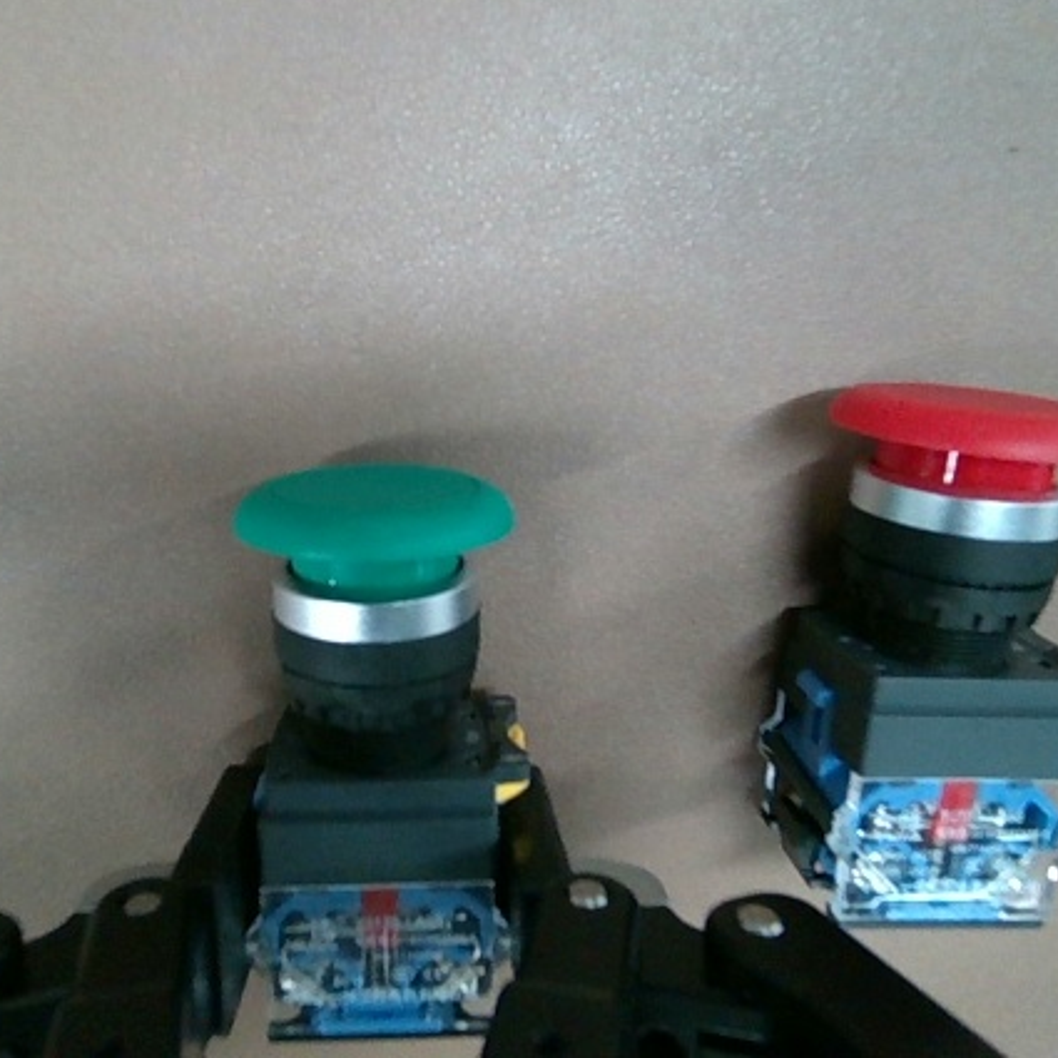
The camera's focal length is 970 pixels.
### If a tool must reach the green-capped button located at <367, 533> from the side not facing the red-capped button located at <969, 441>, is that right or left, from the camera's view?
Left.

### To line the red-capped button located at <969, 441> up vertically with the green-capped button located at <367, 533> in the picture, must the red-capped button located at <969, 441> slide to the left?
Yes.

